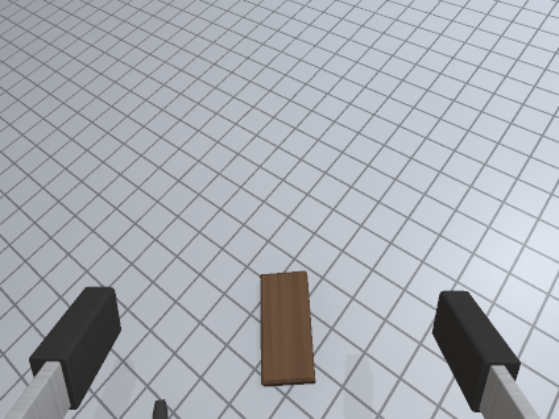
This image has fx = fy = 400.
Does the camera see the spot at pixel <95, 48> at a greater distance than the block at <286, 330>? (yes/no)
yes
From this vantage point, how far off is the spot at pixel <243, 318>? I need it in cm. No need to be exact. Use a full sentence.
In this image, the depth of the spot at pixel <243, 318> is roughly 24 cm.
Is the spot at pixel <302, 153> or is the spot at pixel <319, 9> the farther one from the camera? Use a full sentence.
For the spot at pixel <302, 153> versus the spot at pixel <319, 9>, the deeper object is the spot at pixel <319, 9>.
